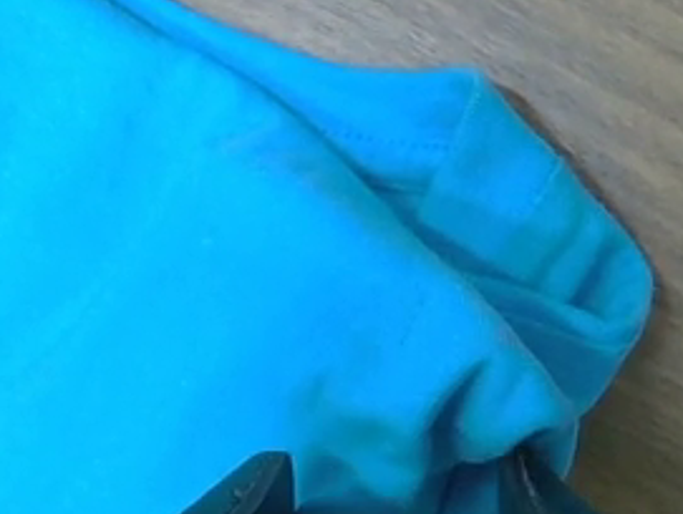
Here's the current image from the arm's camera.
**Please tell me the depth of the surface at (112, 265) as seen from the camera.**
7.7 inches

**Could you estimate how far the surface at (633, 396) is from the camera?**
6.8 inches

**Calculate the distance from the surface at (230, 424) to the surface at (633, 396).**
2.8 inches

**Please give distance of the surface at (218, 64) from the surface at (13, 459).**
3.4 inches

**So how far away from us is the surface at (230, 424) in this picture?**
7.0 inches

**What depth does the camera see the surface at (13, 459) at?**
7.9 inches

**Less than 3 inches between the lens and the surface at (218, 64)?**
No

